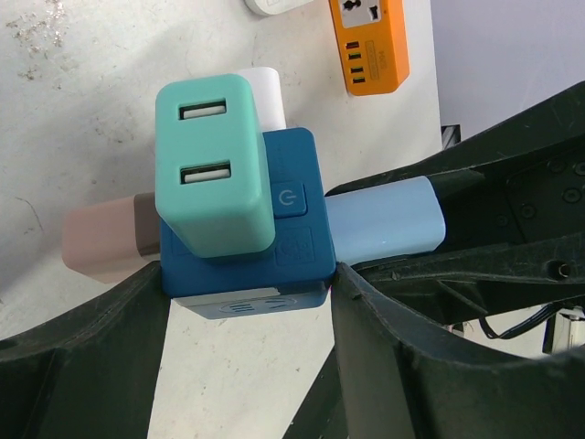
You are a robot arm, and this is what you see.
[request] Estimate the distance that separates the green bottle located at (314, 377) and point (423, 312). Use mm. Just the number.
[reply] not found
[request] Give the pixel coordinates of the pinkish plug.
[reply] (101, 241)
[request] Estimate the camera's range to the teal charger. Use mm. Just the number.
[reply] 96
